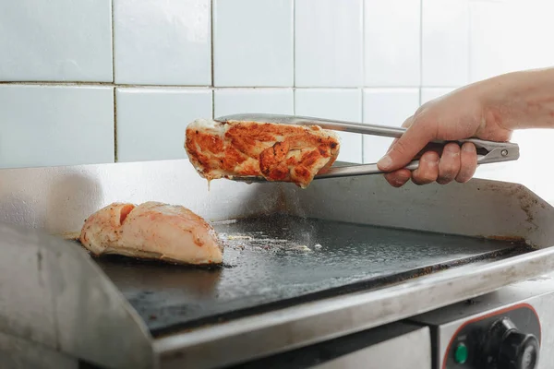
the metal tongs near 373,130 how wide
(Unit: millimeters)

45 mm

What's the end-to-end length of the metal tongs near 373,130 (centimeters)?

29.0 cm

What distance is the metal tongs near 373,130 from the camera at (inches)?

38.6 in

